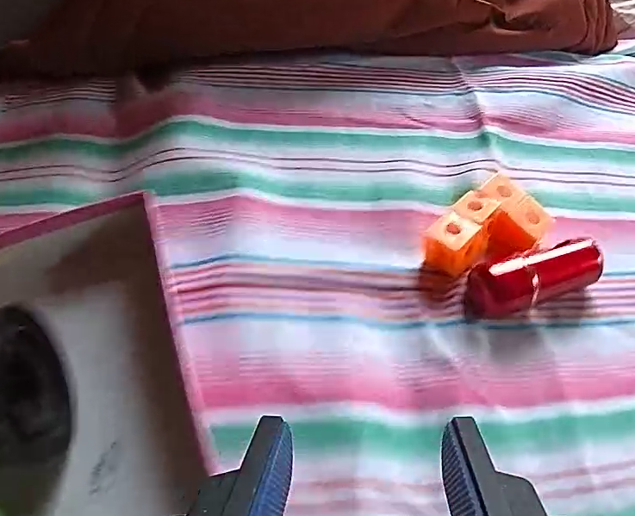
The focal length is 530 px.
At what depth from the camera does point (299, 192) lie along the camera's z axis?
0.905 feet

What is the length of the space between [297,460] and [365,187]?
15.3 centimetres

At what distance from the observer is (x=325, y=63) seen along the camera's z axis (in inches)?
14.08

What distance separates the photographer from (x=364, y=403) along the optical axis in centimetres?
19.7

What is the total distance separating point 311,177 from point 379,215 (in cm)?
4.5

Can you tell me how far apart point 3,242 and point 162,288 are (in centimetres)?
9.4

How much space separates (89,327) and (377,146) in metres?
0.19

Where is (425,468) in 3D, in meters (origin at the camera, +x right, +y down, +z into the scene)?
(0.039, 0.079, 0.184)

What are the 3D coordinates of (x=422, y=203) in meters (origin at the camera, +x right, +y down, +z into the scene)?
(0.055, -0.029, 0.275)

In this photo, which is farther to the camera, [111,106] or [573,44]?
[573,44]

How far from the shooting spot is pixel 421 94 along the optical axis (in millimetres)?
341

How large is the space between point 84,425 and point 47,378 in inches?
0.99

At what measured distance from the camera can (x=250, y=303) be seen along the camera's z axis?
0.23m

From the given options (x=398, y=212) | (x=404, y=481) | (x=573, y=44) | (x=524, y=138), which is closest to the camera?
(x=404, y=481)

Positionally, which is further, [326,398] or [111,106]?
[111,106]

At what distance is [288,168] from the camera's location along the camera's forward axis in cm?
28.9

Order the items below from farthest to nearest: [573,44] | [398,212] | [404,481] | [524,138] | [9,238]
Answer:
[573,44] > [524,138] > [398,212] > [9,238] > [404,481]

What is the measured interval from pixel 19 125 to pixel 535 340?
13.77 inches

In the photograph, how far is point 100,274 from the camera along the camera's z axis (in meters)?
0.23

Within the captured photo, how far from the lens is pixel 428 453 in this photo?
188mm

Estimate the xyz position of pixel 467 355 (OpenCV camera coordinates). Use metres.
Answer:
(0.063, 0.041, 0.215)

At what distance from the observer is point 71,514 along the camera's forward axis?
166 mm

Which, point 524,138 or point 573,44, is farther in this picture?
point 573,44
